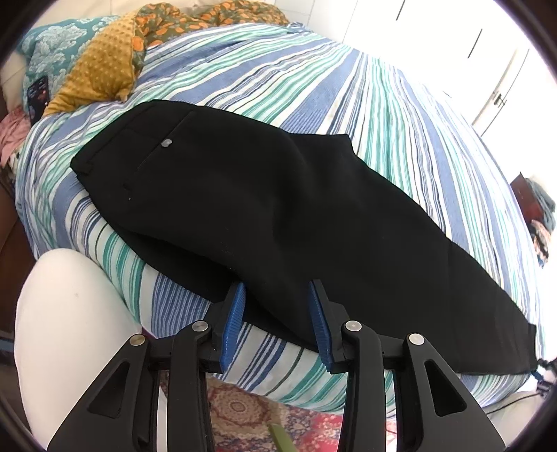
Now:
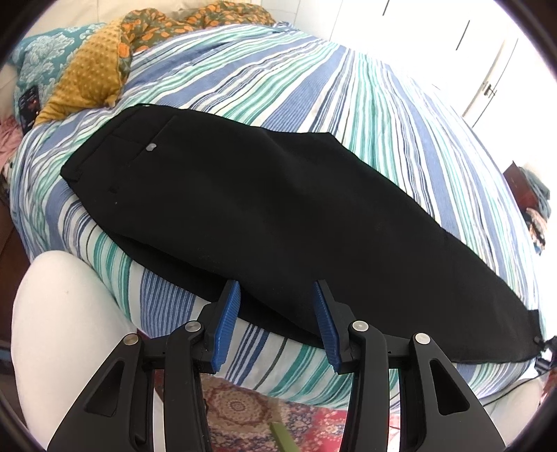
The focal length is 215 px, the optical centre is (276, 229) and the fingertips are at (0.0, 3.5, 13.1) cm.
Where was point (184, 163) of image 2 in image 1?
[202, 162]
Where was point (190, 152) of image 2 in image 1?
[209, 151]
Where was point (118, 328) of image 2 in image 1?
[126, 330]
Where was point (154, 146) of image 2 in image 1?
[169, 142]
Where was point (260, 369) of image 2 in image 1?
[274, 377]
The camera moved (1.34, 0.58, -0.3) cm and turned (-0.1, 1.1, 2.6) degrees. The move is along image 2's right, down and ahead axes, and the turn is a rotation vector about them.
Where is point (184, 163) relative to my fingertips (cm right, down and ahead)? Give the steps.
Same point in image 1: (202, 162)
Lens distortion: too large to triangulate
Depth ≈ 18.4 cm
Right of the camera ≈ -8.7 cm
Down from the camera ≈ -6.2 cm
From the fingertips = (right, down, depth) - fingertips = (-8.7, -6.2, 18.4) - (0.0, 3.5, 13.1) = (-8.7, -9.7, 5.3) cm
Between the fingers? no
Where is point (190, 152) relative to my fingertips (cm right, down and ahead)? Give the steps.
Same point in image 1: (209, 151)
Lens distortion: too large to triangulate
Depth ≈ 19.1 cm
Right of the camera ≈ -8.4 cm
Down from the camera ≈ -7.6 cm
From the fingertips = (right, down, depth) - fingertips = (-8.4, -7.6, 19.1) - (0.0, 3.5, 13.1) = (-8.4, -11.1, 6.0) cm
Between the fingers? no
